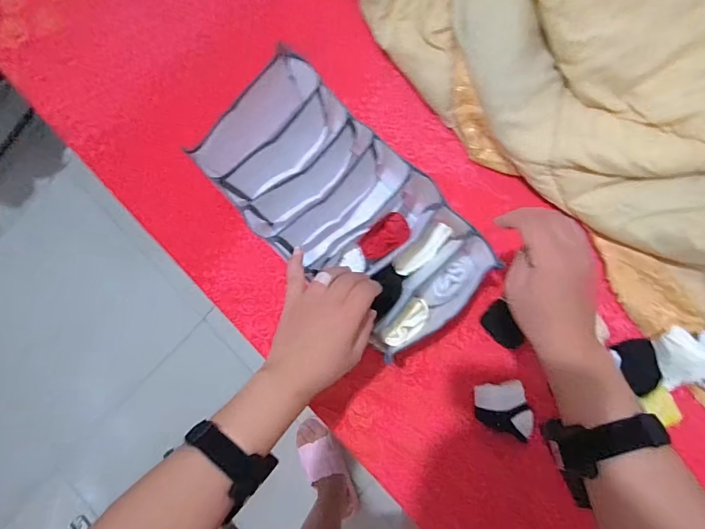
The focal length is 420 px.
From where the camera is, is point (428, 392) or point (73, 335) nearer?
point (428, 392)

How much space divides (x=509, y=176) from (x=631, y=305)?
0.738ft

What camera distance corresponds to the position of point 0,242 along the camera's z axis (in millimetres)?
1242

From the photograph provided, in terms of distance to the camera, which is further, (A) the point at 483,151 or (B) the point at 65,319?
(B) the point at 65,319

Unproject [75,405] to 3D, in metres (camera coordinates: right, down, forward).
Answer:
(-0.980, 0.499, 1.459)

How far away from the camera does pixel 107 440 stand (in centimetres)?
144.0

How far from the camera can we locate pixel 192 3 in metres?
0.612

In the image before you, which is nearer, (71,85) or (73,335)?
(71,85)

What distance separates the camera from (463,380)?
55.8 cm

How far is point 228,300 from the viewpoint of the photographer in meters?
0.598

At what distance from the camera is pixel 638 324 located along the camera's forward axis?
532 millimetres

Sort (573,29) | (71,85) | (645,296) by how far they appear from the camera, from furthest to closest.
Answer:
(71,85)
(645,296)
(573,29)

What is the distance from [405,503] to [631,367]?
334mm

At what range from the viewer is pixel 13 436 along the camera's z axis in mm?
1367

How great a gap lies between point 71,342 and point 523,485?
62.21 inches

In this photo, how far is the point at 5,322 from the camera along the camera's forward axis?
136.0 cm

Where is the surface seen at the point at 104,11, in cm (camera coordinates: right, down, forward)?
(-37.4, -38.1, 62.2)

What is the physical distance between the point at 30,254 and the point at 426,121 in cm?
136.6

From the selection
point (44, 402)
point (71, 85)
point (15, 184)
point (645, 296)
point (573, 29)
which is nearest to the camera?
point (573, 29)

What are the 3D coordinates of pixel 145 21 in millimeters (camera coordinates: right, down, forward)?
(-308, -362, 615)

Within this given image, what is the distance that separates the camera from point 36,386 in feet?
4.723

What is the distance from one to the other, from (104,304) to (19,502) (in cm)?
66.1

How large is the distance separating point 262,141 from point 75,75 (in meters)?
0.338
